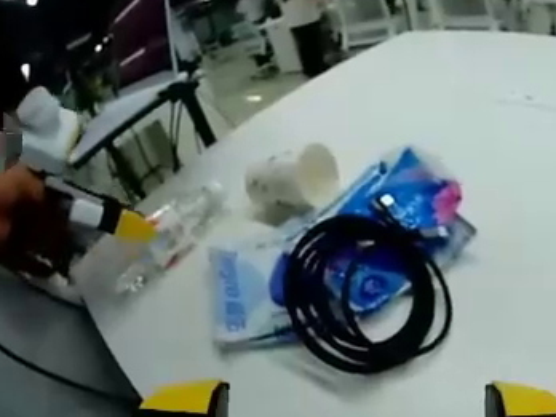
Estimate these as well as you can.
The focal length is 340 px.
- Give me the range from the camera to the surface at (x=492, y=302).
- Approx. 19 centimeters.
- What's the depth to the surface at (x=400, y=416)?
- Approx. 16 centimeters.
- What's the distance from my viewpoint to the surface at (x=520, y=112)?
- Approx. 37 centimeters.
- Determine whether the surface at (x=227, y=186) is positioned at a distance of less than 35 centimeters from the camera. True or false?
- False.
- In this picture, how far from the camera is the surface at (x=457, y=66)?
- Approx. 59 centimeters.
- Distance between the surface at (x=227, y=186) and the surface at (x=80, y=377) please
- Approx. 32 centimeters.
